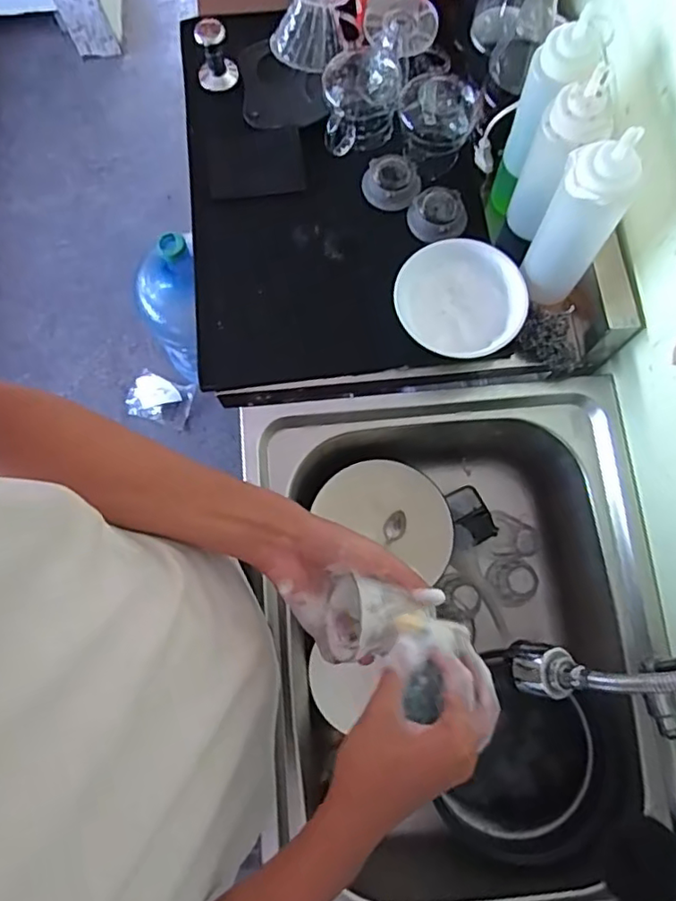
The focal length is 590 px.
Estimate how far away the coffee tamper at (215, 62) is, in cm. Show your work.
Edge pixels: (212, 17), (220, 93)
Actual span ≈ 10.8 cm
Span in the image = √((220 − 212)² + (93 − 17)²) = 76 px
Distance = focal length × actual span / span in the image = 590 × 10.8 / 76 = 83.8 cm
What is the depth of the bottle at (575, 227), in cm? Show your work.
Edge pixels: (631, 126), (553, 305)
Actual span ≈ 21.4 cm
Span in the image = √((631 − 553)² + (305 − 126)²) = 195 px
Distance = focal length × actual span / span in the image = 590 × 21.4 / 195 = 64.7 cm
